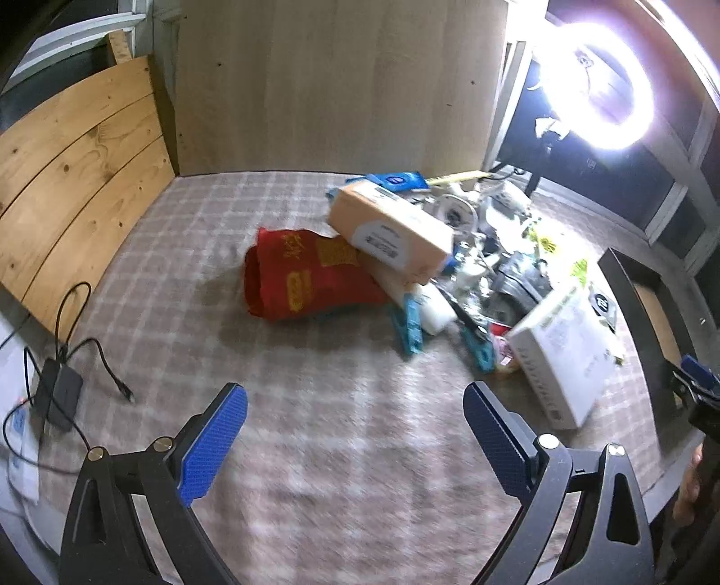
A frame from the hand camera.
Query: What's the camera depth reading for the spot at 282,199?
a: 143 mm
b: 230 mm
c: 371 mm
d: 597 mm
Result: c
Query: What's the camera depth reading for the spot at 154,374?
a: 111 mm
b: 204 mm
c: 692 mm
d: 376 mm
Result: b
Query: What's the camera depth reading for the spot at 299,144?
a: 645 mm
b: 392 mm
Result: b
Query: What's the camera depth reading for the spot at 425,288?
a: 269 mm
b: 530 mm
c: 136 mm
d: 1047 mm
Result: a
Query: What's the camera depth reading for the spot at 375,231?
a: 503 mm
b: 229 mm
c: 339 mm
Result: b
Query: What's the camera depth reading for the spot at 281,186?
a: 1703 mm
b: 393 mm
c: 818 mm
d: 189 mm
Result: b
